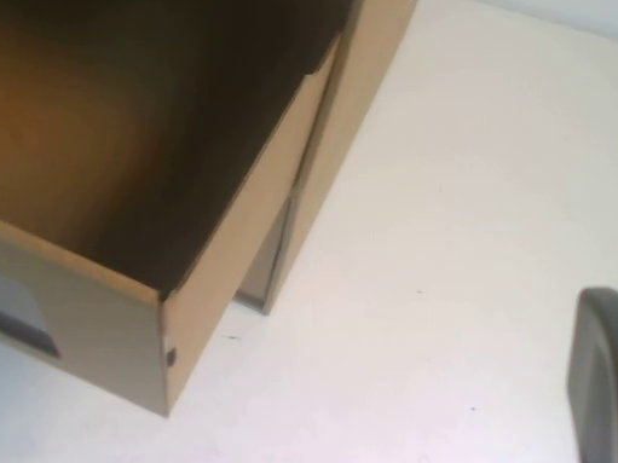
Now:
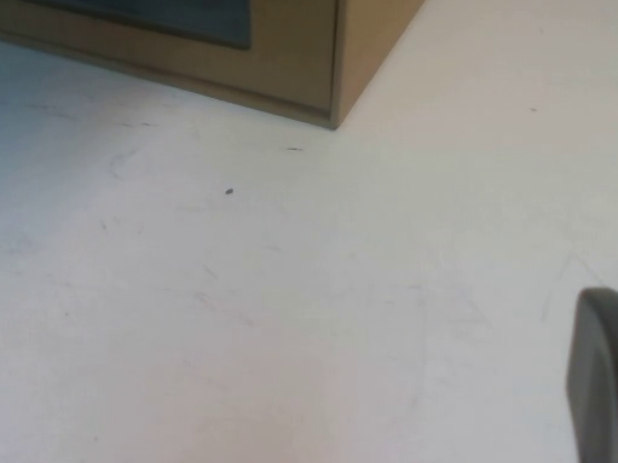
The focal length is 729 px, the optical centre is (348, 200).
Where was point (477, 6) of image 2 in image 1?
[392, 154]
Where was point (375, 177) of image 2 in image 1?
[294, 370]
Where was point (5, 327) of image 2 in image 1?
out of view
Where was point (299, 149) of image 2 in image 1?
[238, 337]
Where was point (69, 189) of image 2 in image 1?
[59, 383]
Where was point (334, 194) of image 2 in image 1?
[262, 389]
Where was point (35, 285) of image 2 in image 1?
out of view
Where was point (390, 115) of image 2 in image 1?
[310, 296]
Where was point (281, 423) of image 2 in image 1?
out of view
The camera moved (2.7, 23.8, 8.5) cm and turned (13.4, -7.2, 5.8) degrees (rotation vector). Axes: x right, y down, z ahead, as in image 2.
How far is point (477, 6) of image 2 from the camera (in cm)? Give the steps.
Match in image 1: (392, 154)
Lens distortion: small
Corrected for the turn = (392, 154) rotated by (-13.4, 7.2, -5.8) degrees = (490, 317)
Disparity in y = 317 - 6 = 311 px
Pixels from centre = 317 - 200 = 117 px
Depth = (focal length * move down - pixels from centre * move ahead) / disparity = (729 * 23.8 - 117 * 8.5) / 311 = (17350.2 - 994.5) / 311 = 16355.7 / 311 = 52.6 cm
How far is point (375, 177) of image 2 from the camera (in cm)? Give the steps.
Match in image 1: (294, 370)
Lens distortion: small
Corrected for the turn = (294, 370) rotated by (-13.4, 7.2, -5.8) degrees = (414, 564)
Disparity in y = 564 - 177 = 387 px
Pixels from centre = 564 - 200 = 364 px
Depth = (focal length * move down - pixels from centre * move ahead) / disparity = (729 * 23.8 - 364 * 8.5) / 387 = (17350.2 - 3094) / 387 = 14256.2 / 387 = 36.8 cm
